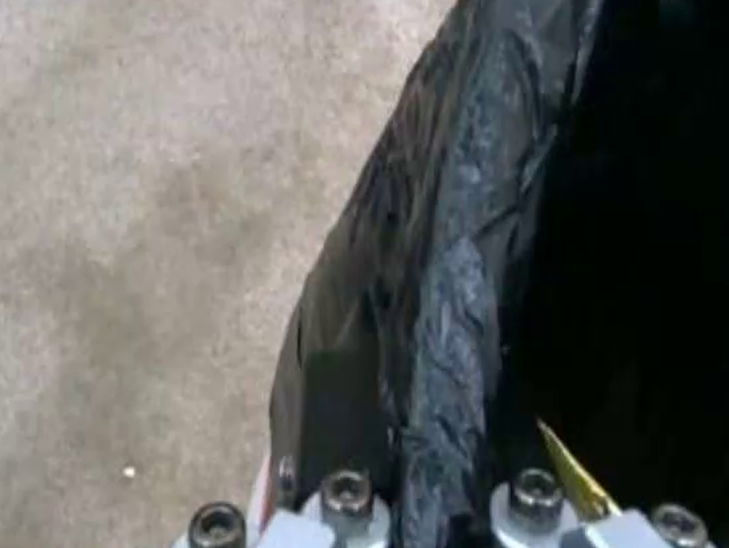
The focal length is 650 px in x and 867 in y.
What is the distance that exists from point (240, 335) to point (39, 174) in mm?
170

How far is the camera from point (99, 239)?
1.450 ft

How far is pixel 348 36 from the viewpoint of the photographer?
579mm

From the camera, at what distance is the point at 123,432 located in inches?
15.30

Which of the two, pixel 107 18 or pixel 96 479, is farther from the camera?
pixel 107 18

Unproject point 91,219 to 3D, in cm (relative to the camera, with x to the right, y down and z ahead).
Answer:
(-19.0, -2.8, 44.8)

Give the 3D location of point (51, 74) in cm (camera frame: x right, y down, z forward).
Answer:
(-23.9, -11.4, 49.3)

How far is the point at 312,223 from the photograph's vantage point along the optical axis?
0.487 meters

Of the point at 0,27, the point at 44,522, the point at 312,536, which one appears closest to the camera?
the point at 312,536

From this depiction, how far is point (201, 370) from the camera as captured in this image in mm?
417

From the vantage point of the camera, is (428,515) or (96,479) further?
(96,479)

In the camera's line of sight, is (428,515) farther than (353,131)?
No

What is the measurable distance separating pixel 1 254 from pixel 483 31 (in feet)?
1.315

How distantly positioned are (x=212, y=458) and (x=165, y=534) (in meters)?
0.044

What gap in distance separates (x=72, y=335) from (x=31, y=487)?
78mm

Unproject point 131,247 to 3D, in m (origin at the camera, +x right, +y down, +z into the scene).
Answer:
(-0.161, -0.014, 0.444)

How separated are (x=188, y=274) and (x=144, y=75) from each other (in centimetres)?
14.4

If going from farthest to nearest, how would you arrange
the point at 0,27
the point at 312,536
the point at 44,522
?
the point at 0,27 → the point at 44,522 → the point at 312,536

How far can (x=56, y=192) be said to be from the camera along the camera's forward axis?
1.476 feet

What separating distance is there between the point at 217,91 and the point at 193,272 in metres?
0.131

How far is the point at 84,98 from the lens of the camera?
490mm

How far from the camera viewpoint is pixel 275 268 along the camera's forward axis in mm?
462

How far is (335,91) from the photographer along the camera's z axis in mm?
548
